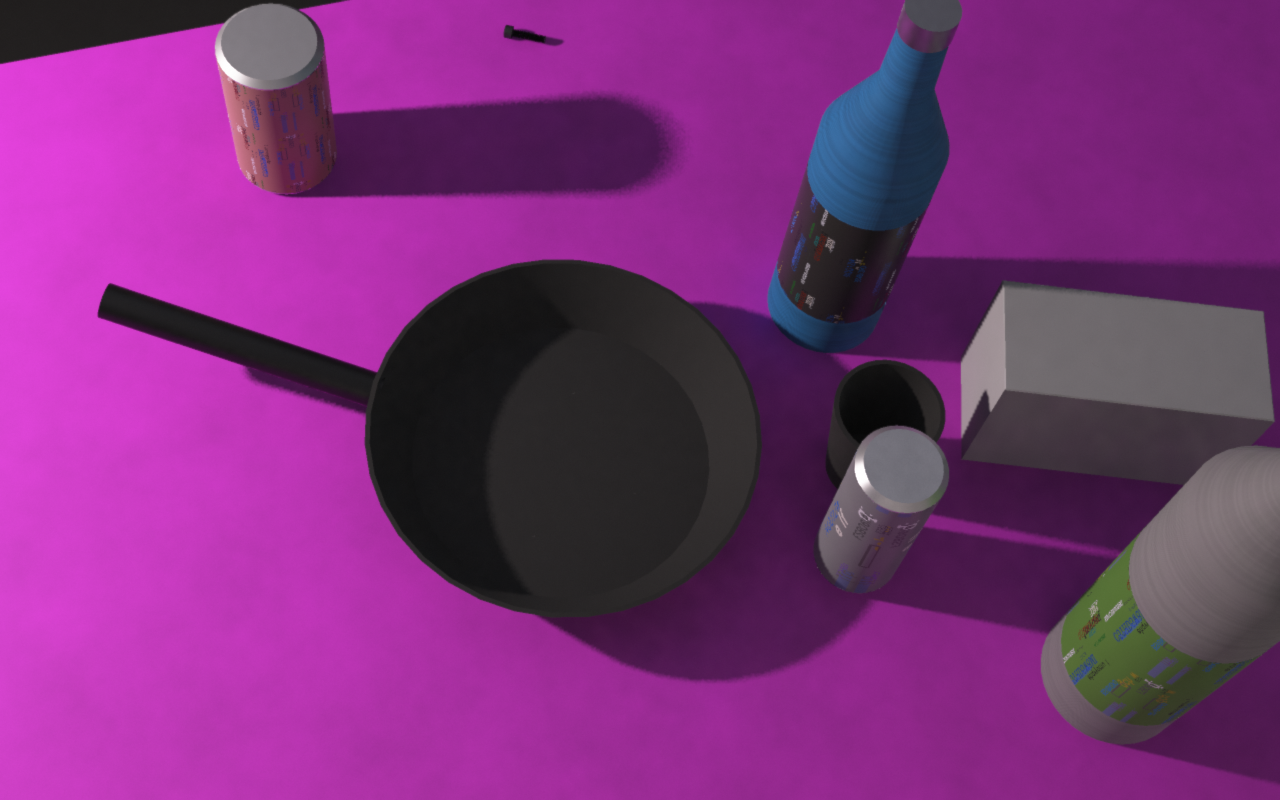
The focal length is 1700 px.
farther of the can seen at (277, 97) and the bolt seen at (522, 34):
The bolt.
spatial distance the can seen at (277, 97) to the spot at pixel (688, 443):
33.2 centimetres.
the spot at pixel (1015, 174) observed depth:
119.9 centimetres.
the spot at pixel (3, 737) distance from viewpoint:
95.9 centimetres.
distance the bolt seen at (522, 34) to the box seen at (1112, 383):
48.2 centimetres.
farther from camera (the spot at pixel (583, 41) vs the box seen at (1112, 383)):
The spot at pixel (583, 41).
